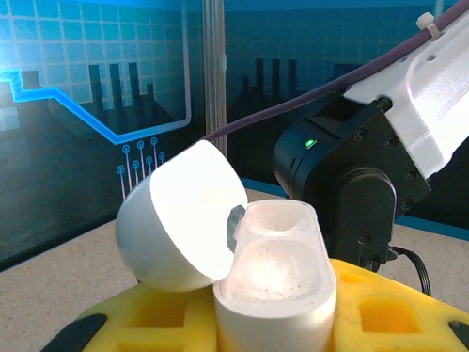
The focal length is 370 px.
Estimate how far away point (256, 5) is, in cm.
82.9
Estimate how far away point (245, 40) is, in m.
0.863
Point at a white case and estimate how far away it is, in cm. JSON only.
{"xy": [272, 287], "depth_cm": 6.3}
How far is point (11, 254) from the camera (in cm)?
58.3
